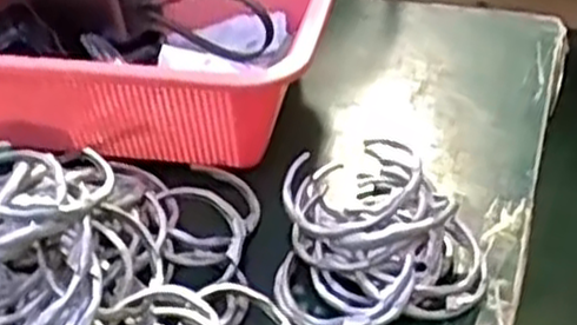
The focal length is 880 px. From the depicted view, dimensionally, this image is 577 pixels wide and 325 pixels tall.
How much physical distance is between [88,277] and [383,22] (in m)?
0.40

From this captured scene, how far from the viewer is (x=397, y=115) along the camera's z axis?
0.56 metres

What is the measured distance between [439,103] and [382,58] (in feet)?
0.27

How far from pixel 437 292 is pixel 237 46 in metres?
0.26

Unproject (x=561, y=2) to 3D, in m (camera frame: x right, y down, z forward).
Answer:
(0.740, -0.433, 2.443)

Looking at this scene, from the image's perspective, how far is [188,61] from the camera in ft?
1.85

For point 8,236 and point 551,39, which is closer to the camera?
point 8,236

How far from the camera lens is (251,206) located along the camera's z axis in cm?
47.9

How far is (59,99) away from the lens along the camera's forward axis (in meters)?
0.49

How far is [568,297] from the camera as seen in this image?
59.26 inches

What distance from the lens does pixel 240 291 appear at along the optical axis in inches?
16.13

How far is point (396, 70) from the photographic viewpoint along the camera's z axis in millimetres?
614

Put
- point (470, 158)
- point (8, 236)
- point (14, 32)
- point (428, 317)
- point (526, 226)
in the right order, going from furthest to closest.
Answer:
point (14, 32)
point (470, 158)
point (526, 226)
point (428, 317)
point (8, 236)

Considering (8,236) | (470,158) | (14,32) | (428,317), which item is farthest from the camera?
(14,32)

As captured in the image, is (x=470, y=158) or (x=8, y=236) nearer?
(x=8, y=236)

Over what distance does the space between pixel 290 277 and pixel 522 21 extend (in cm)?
32.3

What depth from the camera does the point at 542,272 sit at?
1.50m

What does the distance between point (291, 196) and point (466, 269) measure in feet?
0.32

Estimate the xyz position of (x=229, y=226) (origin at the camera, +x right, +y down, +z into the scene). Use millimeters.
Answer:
(-31, 33, 453)

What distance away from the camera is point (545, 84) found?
0.59 m

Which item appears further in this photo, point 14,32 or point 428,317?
point 14,32

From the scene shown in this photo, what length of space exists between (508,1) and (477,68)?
6.399 feet

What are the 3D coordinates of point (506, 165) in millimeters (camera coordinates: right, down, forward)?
(128, 2, 523)
